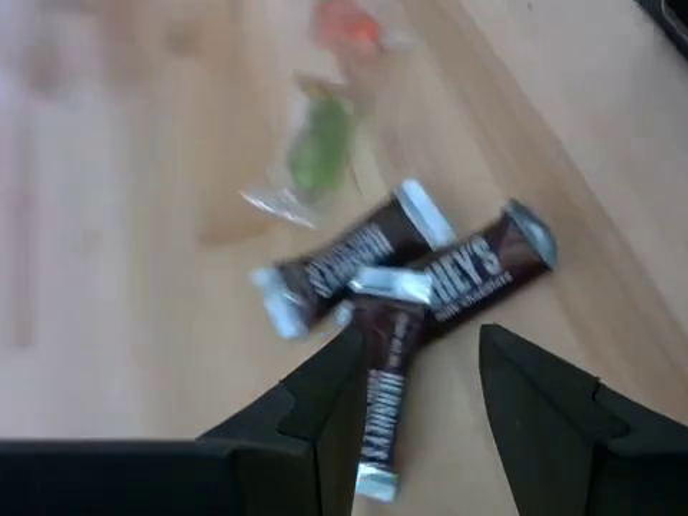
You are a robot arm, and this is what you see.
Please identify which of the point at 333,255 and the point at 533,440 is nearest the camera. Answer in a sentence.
The point at 533,440 is nearer.
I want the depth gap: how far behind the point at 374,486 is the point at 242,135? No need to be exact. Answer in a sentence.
The point at 242,135 is 8 cm farther back.
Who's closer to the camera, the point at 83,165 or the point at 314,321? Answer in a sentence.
Pretty sure it's the point at 314,321.
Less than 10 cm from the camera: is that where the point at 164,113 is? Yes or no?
no
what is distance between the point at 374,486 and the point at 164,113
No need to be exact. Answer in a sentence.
I get 22 cm.
